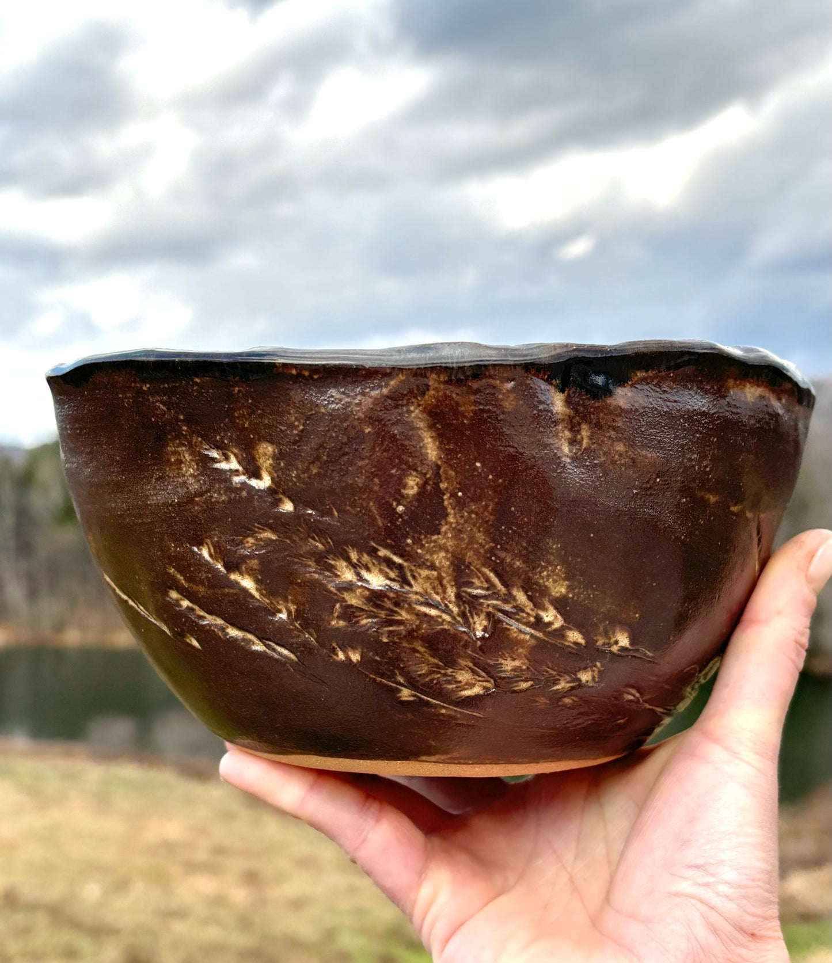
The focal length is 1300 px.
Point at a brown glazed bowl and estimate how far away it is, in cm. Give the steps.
Position in the image: (435, 537)
Opposite edges: (88, 537), (770, 537)
Size in the image = 770 − 88 = 682 px
True size ≈ 17.3 cm
Depth = focal length × true size / size in the image = 1300 × 17.3 / 682 = 33.0 cm
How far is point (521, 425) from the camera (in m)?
0.313
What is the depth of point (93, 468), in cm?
34.9
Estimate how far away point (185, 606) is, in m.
0.345
